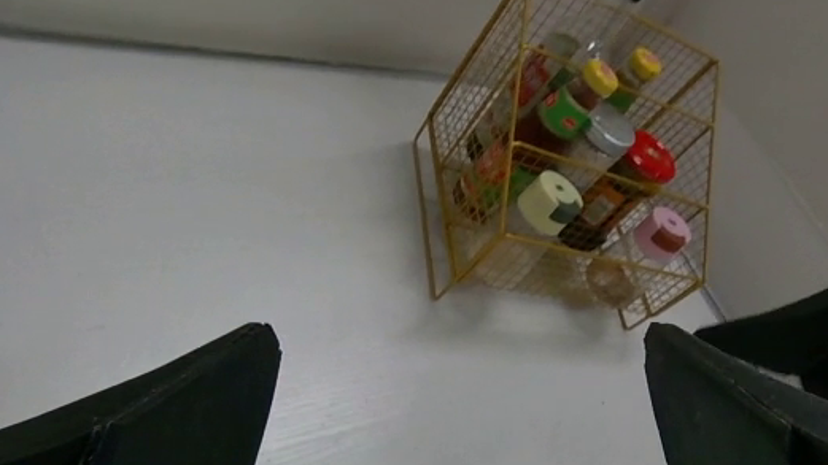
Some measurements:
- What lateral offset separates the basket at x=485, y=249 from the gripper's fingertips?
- 0.3 in to the right
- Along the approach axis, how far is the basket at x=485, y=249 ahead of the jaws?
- 10.0 in
